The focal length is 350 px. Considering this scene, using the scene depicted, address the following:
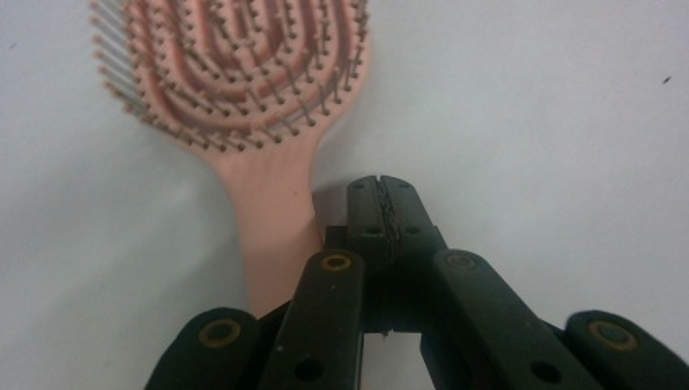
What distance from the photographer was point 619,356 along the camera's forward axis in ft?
0.163

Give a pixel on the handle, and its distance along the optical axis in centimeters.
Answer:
(272, 220), 8.7 centimeters

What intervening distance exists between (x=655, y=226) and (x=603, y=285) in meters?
0.026

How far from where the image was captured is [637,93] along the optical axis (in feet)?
0.382

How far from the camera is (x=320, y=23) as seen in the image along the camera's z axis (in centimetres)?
9.8

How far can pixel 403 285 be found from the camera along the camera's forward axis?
0.073 meters

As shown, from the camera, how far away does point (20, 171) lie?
11.2cm

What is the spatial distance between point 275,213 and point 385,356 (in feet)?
0.200

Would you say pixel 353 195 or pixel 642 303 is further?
pixel 642 303

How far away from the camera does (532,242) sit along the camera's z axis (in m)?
0.114

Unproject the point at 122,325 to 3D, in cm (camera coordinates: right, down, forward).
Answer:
(-7.0, 4.1, 11.1)

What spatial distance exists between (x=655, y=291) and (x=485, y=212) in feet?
0.203

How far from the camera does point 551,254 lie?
114 mm

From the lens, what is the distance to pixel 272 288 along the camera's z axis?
0.091 m

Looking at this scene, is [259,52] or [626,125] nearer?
[259,52]

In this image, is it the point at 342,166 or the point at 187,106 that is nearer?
the point at 187,106

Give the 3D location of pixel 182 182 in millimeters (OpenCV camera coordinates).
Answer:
(-52, -4, 113)

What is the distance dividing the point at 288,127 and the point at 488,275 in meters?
0.058
